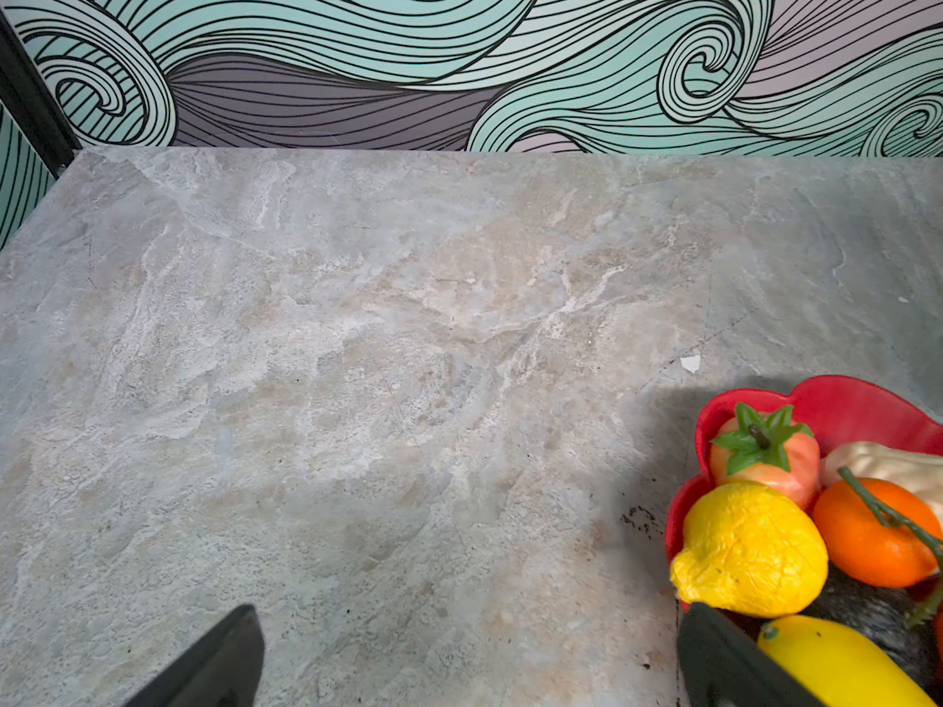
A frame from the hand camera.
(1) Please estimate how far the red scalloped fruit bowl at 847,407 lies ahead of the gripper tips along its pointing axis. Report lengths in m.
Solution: 0.175
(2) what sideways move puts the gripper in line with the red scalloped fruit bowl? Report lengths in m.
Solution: right by 0.241
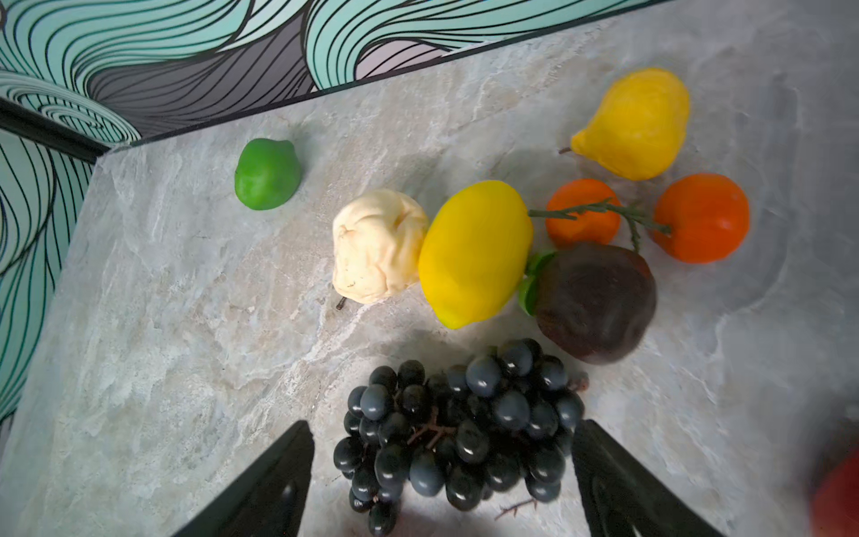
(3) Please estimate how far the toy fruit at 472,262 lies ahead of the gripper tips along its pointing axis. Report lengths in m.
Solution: 0.092
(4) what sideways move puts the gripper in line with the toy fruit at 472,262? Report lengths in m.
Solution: right by 0.019
